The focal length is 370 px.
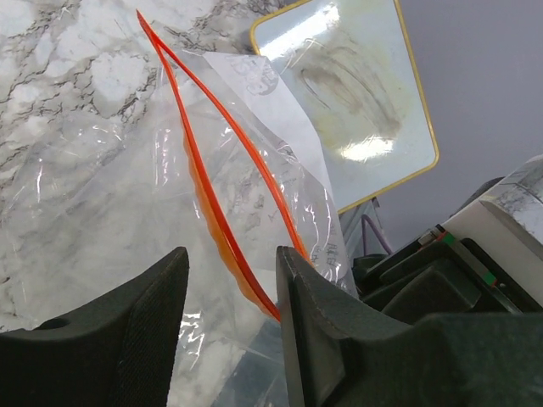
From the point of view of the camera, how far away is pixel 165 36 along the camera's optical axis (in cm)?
39.6

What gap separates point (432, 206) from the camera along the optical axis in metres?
0.748

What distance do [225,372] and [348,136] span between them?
1.186ft

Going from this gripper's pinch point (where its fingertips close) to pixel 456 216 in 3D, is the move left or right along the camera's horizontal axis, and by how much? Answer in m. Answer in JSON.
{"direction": "right", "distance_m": 0.101}

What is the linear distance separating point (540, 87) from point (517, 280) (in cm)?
54.2

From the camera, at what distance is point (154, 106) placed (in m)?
0.373

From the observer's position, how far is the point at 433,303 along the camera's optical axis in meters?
0.164

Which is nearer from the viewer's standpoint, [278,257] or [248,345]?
[278,257]

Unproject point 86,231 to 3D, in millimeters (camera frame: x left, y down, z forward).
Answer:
(156, 23, 299)

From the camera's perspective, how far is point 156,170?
0.365 meters

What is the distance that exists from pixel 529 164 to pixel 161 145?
0.321m

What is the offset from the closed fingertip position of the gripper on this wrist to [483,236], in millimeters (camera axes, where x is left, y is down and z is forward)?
(-107, -6, 15)

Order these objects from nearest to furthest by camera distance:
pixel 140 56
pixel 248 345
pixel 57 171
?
pixel 57 171 < pixel 140 56 < pixel 248 345

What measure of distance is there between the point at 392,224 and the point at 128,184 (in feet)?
2.043

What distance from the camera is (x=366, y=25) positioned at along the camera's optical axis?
512 mm

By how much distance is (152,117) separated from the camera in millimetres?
369

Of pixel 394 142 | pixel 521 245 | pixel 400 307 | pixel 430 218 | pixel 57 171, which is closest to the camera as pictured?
pixel 521 245

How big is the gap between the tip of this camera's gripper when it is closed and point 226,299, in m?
0.290

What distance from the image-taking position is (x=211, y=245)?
0.413m

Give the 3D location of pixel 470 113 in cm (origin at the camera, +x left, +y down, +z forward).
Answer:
(-32.8, -14.9, 62.6)

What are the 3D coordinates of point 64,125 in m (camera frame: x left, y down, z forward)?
(0.173, -0.065, 0.295)

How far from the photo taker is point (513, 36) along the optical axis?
54.8 cm

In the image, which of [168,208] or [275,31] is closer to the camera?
[168,208]

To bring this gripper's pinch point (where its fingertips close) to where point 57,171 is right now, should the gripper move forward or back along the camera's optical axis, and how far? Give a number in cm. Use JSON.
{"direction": "forward", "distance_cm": 13.8}

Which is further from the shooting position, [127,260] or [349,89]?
[349,89]

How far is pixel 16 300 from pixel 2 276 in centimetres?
2.0

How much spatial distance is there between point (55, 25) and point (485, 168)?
671mm
